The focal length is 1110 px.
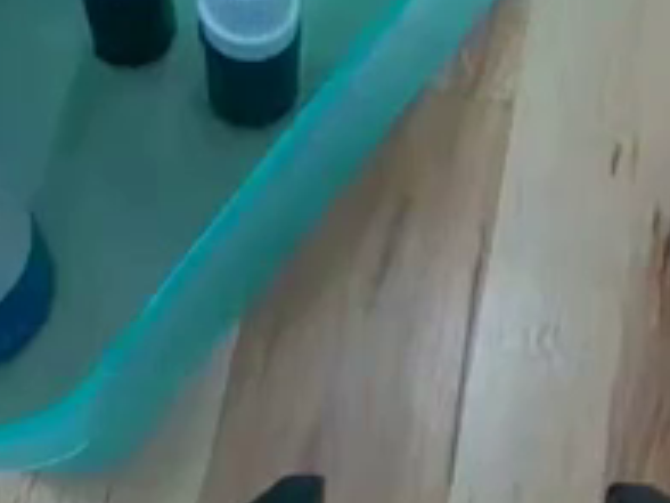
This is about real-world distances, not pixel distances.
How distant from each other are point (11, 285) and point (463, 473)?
86mm

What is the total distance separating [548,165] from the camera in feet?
0.747

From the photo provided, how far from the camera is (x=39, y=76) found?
0.229m

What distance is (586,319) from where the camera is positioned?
0.214 metres

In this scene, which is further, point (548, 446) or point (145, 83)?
point (145, 83)

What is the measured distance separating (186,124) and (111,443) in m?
0.067

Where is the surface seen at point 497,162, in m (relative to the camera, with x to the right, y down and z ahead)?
(0.033, -0.018, 0.227)

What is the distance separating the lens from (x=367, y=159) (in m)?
0.224

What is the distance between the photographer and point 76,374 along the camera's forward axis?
20.4 cm

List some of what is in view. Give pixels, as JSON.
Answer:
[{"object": "tray", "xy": [411, 29]}]

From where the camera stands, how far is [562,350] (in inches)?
8.33

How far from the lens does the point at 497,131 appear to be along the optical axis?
23.0 centimetres

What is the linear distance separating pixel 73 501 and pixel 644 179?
0.423 ft

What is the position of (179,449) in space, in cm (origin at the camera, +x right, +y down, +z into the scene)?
(-2.8, 3.6, 20.0)

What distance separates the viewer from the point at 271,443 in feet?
0.661

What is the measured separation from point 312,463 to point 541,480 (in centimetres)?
4.3
